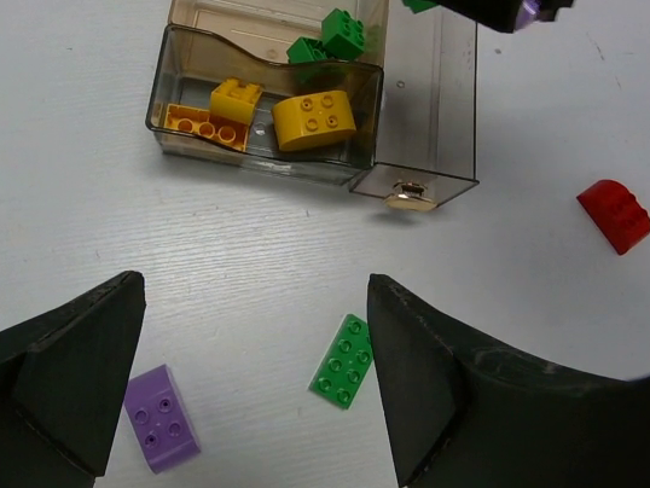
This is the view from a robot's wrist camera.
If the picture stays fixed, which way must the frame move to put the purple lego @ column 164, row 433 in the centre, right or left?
left
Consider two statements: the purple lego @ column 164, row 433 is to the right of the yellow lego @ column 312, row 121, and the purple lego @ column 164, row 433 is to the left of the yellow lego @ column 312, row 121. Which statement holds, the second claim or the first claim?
the second claim
